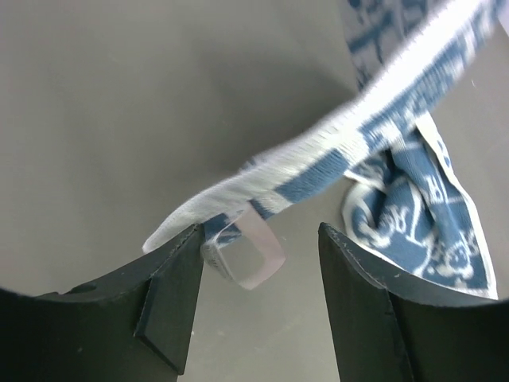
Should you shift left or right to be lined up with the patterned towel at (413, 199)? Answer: right
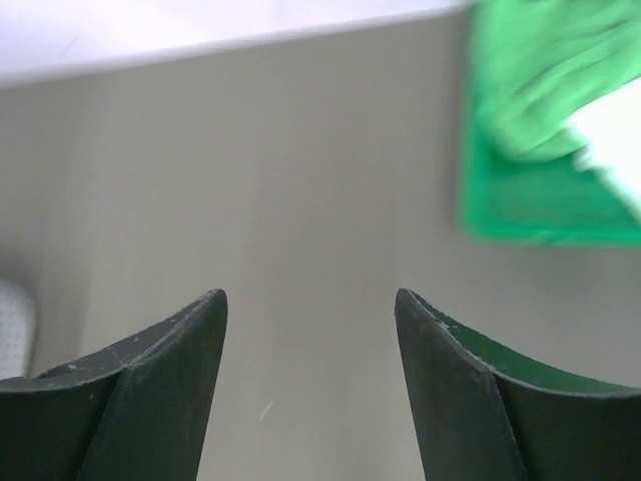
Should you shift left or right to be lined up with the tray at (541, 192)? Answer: right
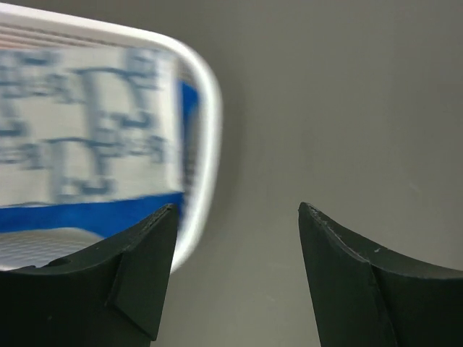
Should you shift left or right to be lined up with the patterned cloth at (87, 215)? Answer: left
